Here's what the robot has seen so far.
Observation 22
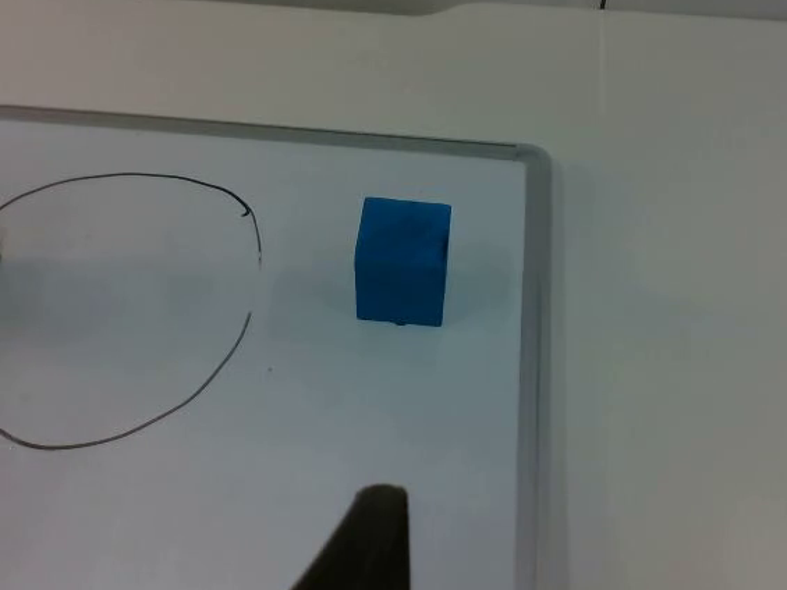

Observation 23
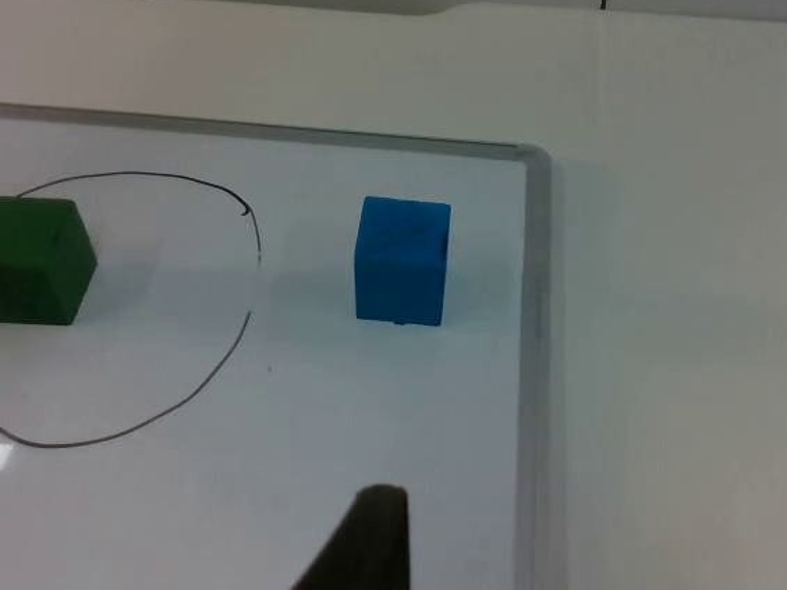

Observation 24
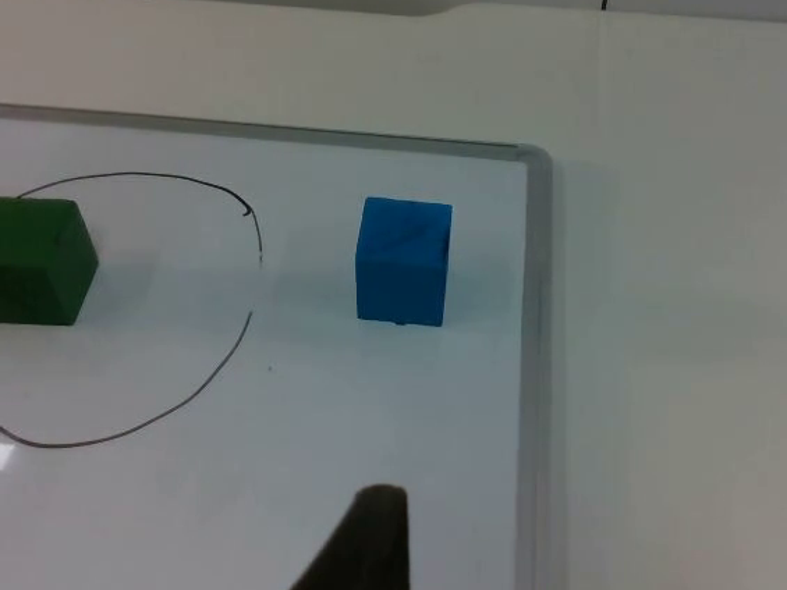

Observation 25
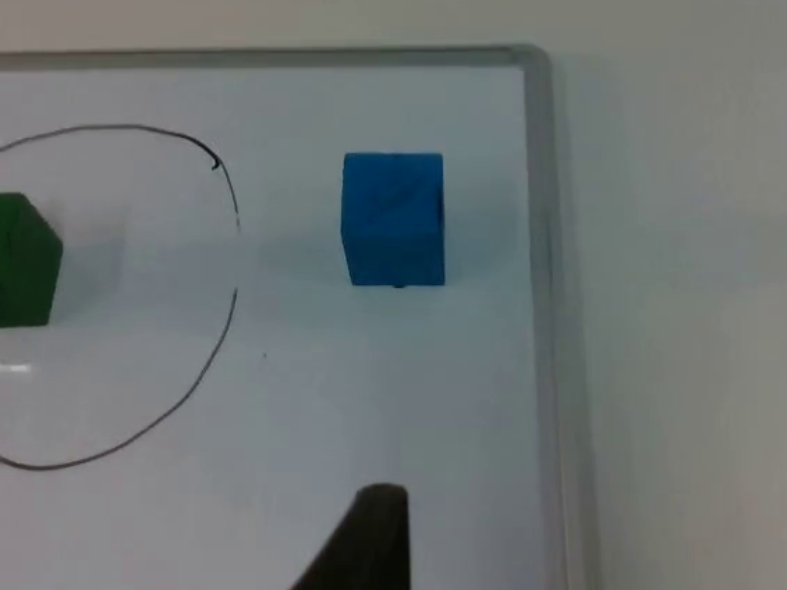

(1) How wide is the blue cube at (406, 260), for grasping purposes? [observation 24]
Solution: 4.9 cm
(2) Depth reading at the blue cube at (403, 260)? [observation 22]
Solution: 44.1 cm
